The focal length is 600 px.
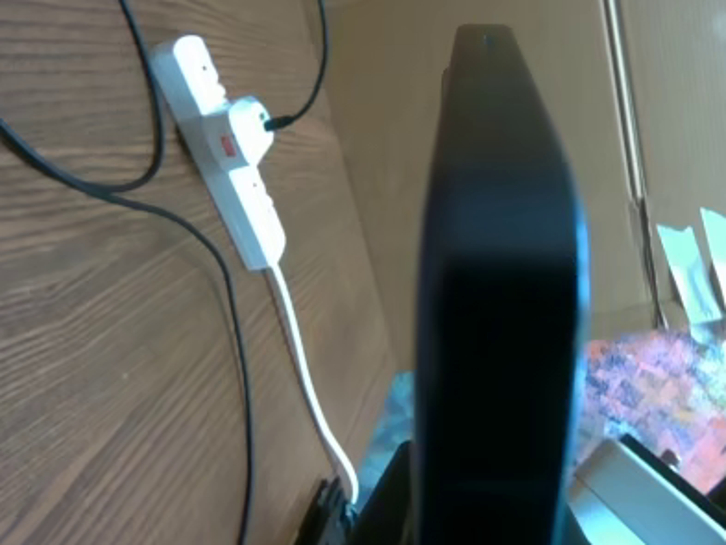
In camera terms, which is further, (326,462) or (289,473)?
(326,462)

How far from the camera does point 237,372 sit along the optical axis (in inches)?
20.50

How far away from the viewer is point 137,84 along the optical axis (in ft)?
1.519

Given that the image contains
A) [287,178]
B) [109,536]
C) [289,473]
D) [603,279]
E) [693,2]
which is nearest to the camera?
[109,536]

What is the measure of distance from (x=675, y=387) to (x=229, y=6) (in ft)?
2.860

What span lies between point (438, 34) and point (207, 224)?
0.537 metres

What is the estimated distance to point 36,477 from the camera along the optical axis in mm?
320

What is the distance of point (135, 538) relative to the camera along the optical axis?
37.5 centimetres

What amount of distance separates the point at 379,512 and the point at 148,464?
1.194 feet

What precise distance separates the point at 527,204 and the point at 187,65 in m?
0.487

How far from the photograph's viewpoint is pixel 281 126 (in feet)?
1.672

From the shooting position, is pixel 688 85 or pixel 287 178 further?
pixel 688 85

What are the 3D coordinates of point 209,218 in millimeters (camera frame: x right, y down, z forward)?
(-126, -45, 524)

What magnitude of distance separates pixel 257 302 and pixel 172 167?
152 mm

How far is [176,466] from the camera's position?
422 mm

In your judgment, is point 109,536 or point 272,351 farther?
point 272,351

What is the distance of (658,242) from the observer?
2.941ft

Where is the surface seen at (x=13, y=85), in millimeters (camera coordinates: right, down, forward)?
(-189, -102, 353)

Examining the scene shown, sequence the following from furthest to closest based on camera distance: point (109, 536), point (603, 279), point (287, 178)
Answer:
point (603, 279), point (287, 178), point (109, 536)

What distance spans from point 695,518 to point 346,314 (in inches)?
27.92

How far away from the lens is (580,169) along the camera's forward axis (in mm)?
891

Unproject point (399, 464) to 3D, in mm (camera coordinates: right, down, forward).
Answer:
(5, 27, 85)

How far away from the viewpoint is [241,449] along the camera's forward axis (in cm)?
50.4
